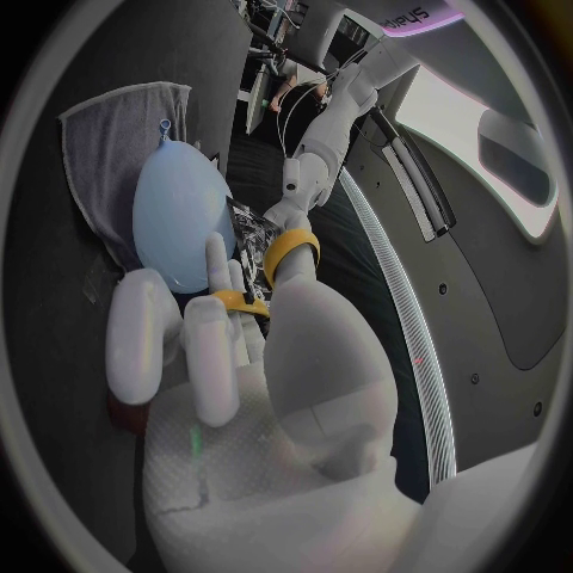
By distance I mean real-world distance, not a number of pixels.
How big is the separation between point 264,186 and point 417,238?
63.03 inches

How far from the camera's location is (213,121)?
37.3 centimetres

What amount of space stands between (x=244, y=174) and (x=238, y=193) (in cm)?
33.5

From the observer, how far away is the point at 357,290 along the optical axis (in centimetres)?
128.9

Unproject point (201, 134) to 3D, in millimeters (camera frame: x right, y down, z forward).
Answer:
(-224, -337, 335)

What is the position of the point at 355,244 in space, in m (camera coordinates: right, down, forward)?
(0.796, -0.366, 1.626)

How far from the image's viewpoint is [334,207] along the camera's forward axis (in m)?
1.854

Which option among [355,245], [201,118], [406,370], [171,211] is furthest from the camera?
[355,245]

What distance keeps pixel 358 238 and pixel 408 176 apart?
135.0cm

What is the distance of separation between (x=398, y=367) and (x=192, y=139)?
5.600 feet

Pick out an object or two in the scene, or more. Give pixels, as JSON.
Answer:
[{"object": "grey towel", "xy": [108, 143]}, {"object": "yellow handles", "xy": [282, 256]}, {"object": "packet", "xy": [248, 245]}]

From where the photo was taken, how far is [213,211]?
0.613 feet

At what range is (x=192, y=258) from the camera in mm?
183

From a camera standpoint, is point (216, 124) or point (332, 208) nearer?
point (216, 124)

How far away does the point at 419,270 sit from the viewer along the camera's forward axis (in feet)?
3.969

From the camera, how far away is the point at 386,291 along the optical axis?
147.4 cm

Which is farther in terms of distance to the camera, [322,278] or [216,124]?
[322,278]

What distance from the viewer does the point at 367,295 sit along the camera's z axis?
131.4 centimetres
